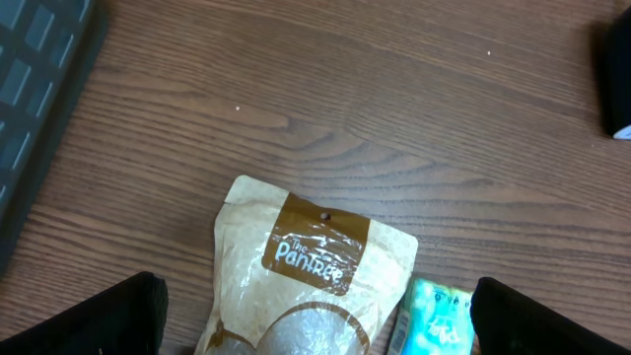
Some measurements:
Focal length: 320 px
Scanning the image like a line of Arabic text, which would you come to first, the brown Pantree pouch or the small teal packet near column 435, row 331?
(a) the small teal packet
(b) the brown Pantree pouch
(a)
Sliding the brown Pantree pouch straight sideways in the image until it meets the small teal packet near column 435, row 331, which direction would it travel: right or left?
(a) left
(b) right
(b)
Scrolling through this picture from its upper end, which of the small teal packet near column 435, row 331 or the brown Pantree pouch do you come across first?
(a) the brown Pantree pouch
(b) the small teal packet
(a)
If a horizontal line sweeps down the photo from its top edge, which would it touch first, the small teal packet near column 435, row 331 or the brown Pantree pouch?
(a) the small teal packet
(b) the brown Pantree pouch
(b)
